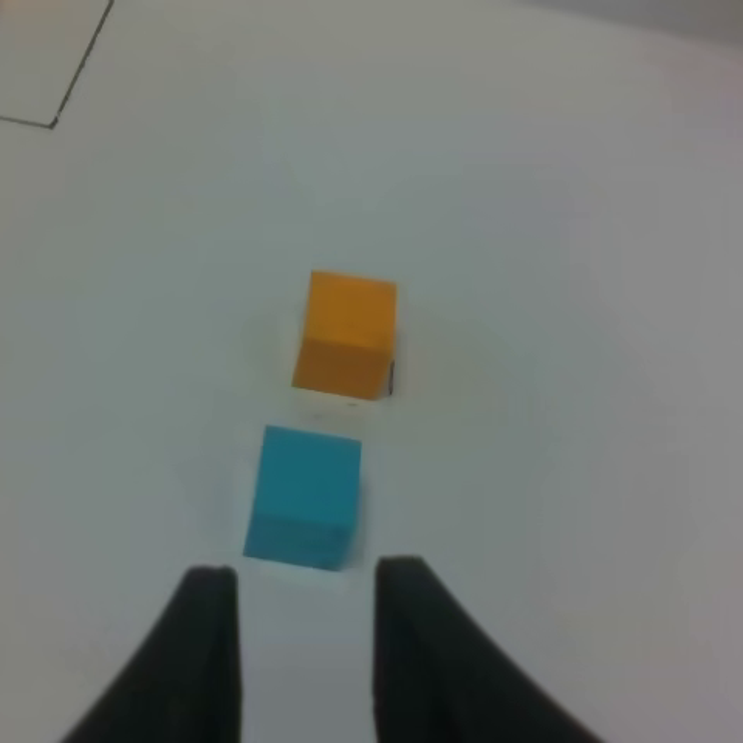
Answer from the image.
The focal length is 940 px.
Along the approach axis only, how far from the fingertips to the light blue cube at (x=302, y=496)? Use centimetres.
Around 21 cm forward.
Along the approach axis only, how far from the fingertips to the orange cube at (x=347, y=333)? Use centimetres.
Around 28 cm forward.
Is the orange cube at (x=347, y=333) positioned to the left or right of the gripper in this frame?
My answer: right.
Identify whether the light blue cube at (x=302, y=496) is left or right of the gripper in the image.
Right, judging by the image.
